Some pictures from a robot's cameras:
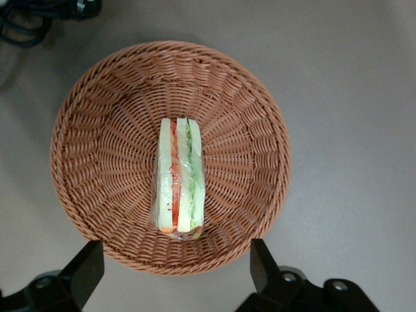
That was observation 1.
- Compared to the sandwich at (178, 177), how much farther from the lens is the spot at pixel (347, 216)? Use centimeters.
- approximately 9.7 centimetres
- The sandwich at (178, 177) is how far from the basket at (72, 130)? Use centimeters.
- approximately 14.9 centimetres
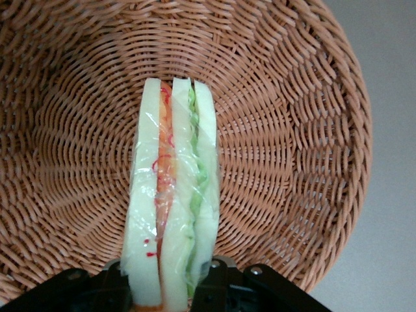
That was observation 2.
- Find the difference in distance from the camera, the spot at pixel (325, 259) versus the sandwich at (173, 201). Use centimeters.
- approximately 6.7 centimetres
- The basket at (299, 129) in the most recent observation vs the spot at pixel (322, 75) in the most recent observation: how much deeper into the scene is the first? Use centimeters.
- approximately 3.1 centimetres
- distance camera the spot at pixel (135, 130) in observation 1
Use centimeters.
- approximately 33.8 centimetres
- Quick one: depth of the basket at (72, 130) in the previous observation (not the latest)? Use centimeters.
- approximately 30.7 centimetres
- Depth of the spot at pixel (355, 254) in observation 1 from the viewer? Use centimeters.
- approximately 37.9 centimetres
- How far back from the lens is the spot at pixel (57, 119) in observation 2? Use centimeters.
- approximately 19.6 centimetres
